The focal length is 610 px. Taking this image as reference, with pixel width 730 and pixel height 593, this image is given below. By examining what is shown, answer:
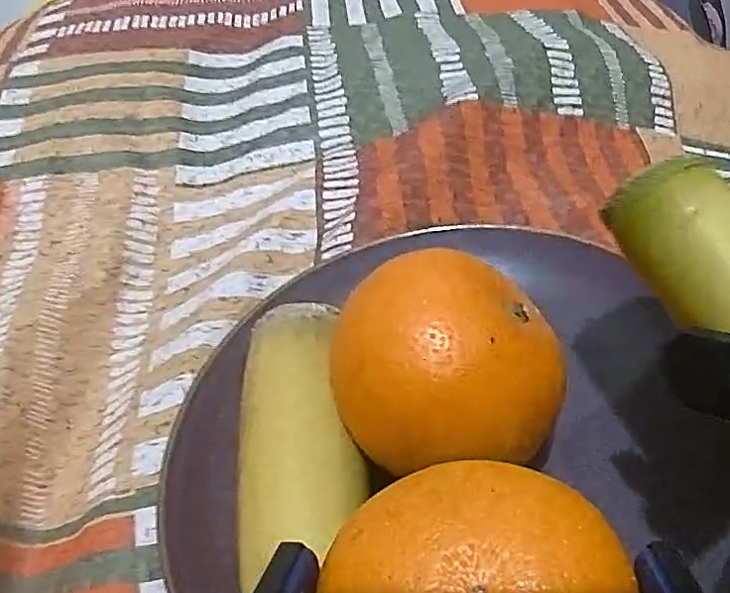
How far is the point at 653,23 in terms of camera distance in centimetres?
39.7

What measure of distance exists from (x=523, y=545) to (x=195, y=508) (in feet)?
0.375

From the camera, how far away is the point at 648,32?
1.256 ft

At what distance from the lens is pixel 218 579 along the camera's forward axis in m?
0.158

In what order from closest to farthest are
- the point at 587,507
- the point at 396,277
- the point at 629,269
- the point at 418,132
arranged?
1. the point at 587,507
2. the point at 396,277
3. the point at 629,269
4. the point at 418,132

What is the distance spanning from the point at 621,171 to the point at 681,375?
0.213m

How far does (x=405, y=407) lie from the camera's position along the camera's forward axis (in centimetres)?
14.3

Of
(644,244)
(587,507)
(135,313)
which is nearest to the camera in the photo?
(587,507)

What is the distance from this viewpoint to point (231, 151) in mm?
322

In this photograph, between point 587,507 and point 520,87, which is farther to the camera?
point 520,87

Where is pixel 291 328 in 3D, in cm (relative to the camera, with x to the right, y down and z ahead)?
(-2.3, 0.9, 18.6)

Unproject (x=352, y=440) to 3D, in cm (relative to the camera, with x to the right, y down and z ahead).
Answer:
(-0.4, 3.9, 16.4)

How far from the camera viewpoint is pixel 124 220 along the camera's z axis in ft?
0.931

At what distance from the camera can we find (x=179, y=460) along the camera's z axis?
184 millimetres

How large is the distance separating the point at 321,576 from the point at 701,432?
12.8cm

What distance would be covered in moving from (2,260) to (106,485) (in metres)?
0.136

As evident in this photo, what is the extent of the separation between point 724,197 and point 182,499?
17.3 cm

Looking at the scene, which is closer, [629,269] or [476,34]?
[629,269]

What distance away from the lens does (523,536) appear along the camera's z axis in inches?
3.74

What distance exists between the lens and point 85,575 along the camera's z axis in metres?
0.170

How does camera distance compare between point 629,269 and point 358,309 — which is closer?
point 358,309

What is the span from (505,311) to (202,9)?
353 millimetres

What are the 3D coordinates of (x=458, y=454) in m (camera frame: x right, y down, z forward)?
(0.022, 0.038, 0.143)
